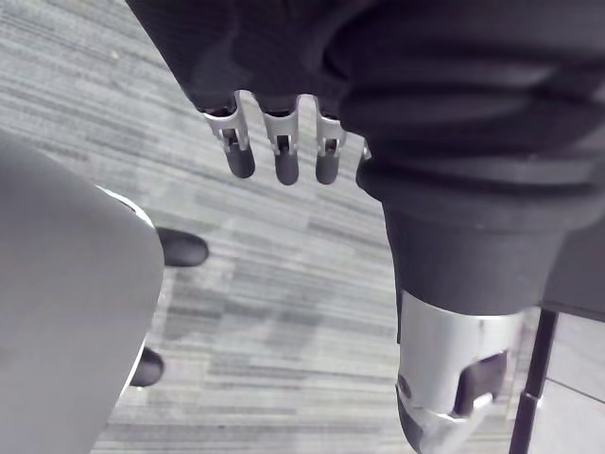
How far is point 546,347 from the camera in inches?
36.90

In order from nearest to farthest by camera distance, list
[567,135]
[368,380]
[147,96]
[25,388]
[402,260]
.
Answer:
[567,135]
[402,260]
[25,388]
[147,96]
[368,380]

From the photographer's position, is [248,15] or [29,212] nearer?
[248,15]

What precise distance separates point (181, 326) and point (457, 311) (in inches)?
24.14

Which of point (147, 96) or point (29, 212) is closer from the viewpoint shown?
point (29, 212)

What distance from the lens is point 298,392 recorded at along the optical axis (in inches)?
27.15

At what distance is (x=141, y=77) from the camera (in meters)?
0.538

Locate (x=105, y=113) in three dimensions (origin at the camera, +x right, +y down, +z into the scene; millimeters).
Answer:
(-377, -219, 517)

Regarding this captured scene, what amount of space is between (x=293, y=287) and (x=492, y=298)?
624 mm

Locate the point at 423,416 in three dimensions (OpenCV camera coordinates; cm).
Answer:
(3.6, 6.0, 9.3)

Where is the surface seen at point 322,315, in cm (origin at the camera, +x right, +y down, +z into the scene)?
(2.6, 20.3, 70.9)

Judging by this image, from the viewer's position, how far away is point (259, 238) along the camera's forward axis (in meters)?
0.634

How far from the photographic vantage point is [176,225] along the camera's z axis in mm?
566

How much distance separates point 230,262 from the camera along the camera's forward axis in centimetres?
60.9

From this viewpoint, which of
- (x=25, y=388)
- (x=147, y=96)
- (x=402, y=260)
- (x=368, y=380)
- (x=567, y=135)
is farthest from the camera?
(x=368, y=380)

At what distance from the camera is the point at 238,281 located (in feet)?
2.029

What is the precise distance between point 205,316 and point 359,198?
1.510 ft

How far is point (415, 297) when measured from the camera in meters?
0.074

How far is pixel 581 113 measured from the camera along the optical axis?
0.043 metres

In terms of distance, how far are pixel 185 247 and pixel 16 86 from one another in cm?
38.2

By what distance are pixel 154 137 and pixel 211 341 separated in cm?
42.6

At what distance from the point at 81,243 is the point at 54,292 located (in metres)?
0.029
